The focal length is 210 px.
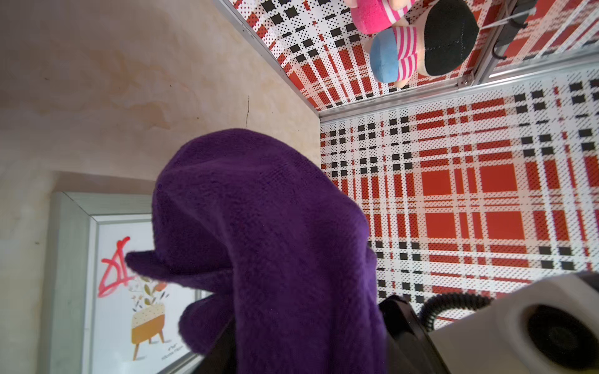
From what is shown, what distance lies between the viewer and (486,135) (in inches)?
22.71

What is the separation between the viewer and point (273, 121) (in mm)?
464

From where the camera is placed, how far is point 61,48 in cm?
16.9

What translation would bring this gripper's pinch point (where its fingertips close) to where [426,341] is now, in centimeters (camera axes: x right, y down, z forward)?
(6.3, 2.4, 1.1)

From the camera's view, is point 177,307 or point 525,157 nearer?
point 177,307

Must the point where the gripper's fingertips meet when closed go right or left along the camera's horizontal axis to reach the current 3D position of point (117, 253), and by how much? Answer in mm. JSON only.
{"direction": "left", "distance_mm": 171}

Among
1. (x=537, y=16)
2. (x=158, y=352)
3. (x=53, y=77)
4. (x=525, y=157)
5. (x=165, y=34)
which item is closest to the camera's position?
(x=53, y=77)

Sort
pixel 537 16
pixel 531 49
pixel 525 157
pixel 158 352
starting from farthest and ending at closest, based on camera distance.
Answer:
pixel 525 157 > pixel 531 49 > pixel 537 16 > pixel 158 352

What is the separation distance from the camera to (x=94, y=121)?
18.4 centimetres

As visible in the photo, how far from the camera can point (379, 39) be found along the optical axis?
389 millimetres

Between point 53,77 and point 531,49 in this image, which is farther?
point 531,49

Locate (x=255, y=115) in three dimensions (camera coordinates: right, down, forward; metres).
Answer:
(-0.088, -0.127, 0.408)

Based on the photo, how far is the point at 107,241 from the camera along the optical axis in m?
0.188

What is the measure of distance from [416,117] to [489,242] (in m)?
0.384

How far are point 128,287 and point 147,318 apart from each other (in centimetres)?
3.8

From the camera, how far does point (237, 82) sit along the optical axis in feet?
1.191

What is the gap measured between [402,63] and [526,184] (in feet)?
1.513

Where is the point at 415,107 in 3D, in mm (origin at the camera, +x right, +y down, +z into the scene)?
(360, -230, 663)

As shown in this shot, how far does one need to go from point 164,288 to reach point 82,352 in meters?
0.069

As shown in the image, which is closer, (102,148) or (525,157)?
(102,148)

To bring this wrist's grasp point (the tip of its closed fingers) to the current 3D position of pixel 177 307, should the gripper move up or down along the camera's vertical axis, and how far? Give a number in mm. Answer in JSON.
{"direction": "down", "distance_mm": 81}

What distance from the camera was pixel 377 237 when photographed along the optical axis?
68.0cm

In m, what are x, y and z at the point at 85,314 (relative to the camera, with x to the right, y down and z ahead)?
(-0.178, 0.101, 0.173)

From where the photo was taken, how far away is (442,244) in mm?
598

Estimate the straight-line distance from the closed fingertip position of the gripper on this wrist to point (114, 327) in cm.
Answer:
20.5

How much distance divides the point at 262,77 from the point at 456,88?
552 millimetres

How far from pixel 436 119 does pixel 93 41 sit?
74.7 centimetres
